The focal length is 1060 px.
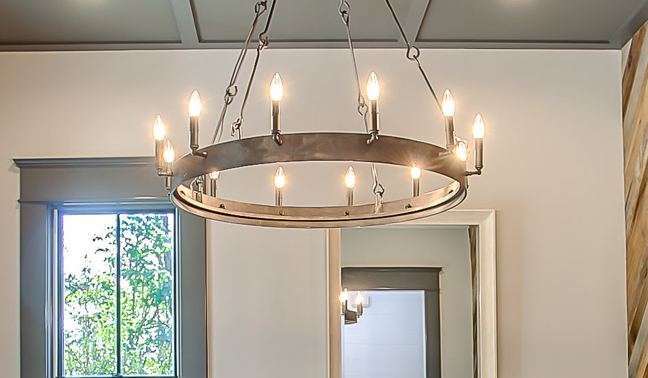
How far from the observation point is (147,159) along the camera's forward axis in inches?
155

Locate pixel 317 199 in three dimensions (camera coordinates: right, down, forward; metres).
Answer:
(-0.03, 0.04, 4.01)

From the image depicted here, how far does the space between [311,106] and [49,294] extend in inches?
47.3

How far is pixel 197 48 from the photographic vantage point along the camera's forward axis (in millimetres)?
4005

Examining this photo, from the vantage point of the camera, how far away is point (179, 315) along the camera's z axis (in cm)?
392

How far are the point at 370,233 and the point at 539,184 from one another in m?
2.22

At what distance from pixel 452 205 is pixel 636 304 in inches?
66.7

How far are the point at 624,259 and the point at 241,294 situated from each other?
143cm

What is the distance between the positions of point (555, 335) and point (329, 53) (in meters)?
1.35

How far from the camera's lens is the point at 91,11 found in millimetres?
3630

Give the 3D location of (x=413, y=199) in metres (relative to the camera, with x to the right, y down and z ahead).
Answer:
(0.21, 0.02, 2.52)

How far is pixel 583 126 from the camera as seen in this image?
4053 mm

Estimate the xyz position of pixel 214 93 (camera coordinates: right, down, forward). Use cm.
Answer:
(-41, -36, 401)

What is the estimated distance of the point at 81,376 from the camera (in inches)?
156

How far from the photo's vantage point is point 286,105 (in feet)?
13.2

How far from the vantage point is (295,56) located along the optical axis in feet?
13.3

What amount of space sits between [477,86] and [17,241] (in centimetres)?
182

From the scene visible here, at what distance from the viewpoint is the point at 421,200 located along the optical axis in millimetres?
2502
